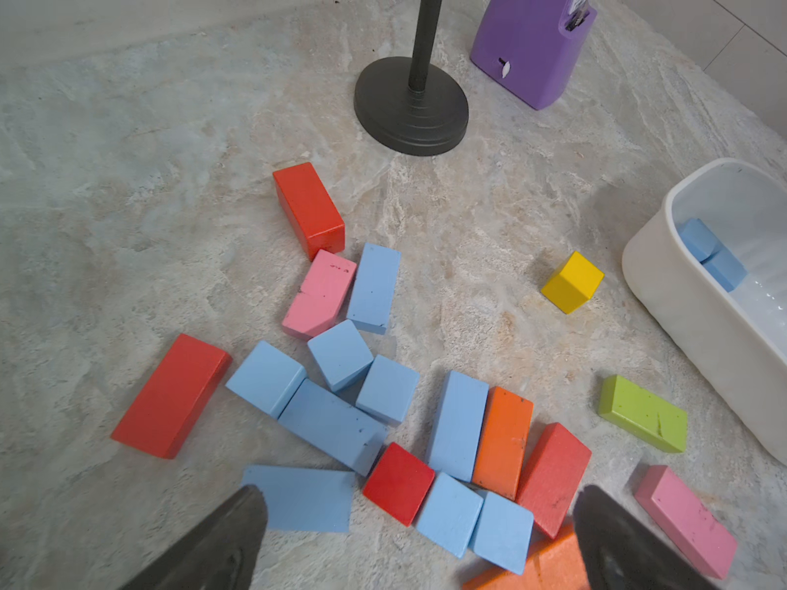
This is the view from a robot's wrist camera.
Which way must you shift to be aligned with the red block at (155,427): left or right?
left
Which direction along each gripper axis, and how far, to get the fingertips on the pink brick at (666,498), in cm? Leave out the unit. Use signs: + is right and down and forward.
+16, +11, +8
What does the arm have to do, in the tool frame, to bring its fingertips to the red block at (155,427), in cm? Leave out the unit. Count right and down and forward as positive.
-14, +4, +7
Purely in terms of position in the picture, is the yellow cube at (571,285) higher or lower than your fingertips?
Higher
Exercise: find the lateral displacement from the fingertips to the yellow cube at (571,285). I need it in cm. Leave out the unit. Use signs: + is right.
+11
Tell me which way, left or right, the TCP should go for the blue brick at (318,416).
left
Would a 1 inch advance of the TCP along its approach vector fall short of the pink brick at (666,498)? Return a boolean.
True
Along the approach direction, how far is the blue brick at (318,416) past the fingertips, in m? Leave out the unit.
0.08
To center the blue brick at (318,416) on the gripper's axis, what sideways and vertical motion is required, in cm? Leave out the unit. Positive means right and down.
-6, +5
